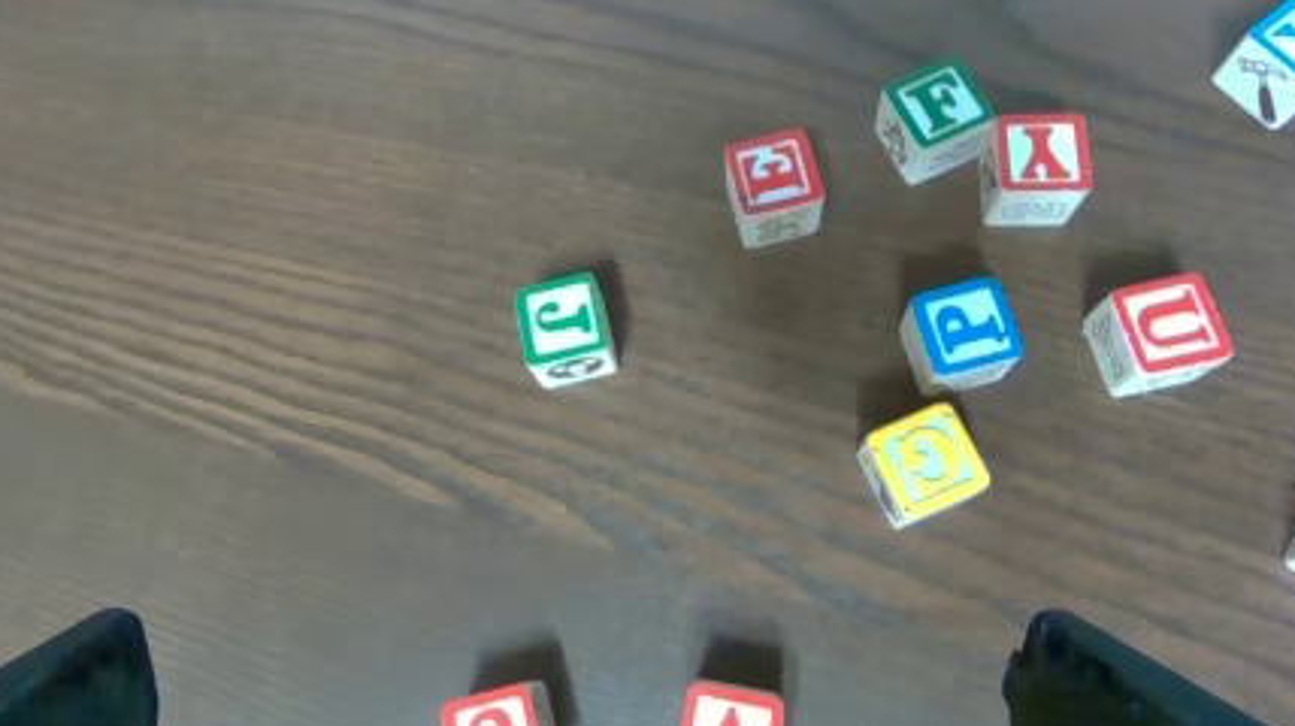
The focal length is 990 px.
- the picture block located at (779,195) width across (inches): 1.3
